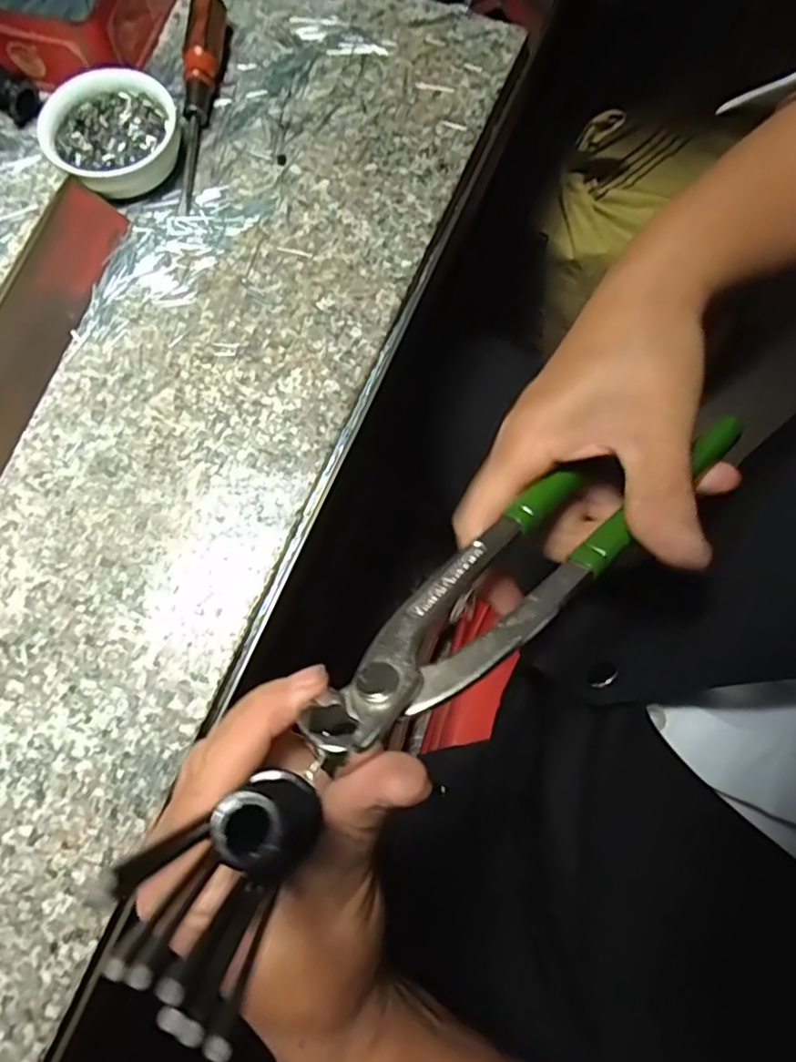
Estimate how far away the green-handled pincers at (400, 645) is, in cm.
21.2
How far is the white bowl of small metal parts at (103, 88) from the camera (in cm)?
35.6
